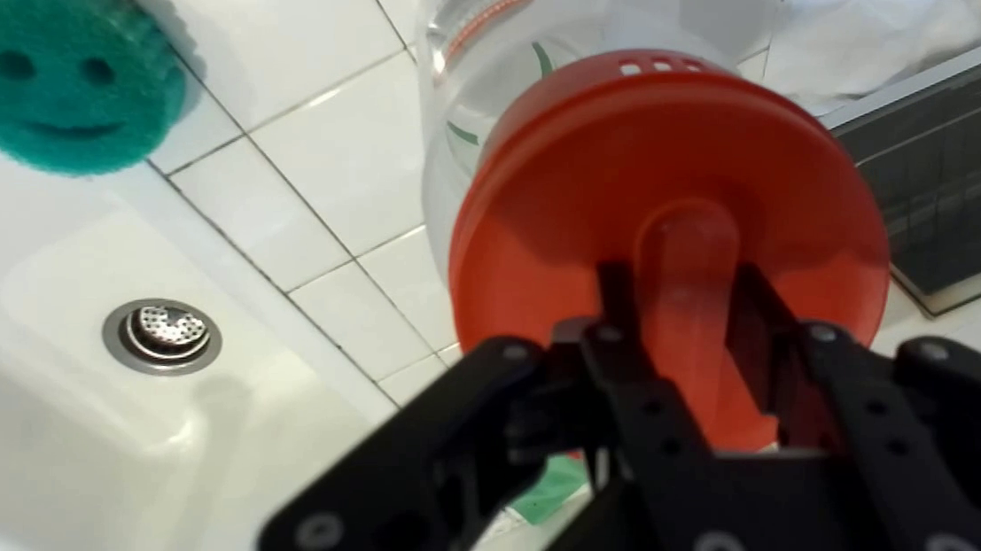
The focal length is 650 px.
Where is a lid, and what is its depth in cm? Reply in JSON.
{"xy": [657, 168], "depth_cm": 15.2}
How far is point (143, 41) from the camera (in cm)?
33.4
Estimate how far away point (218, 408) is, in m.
0.773
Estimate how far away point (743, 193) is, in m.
0.157
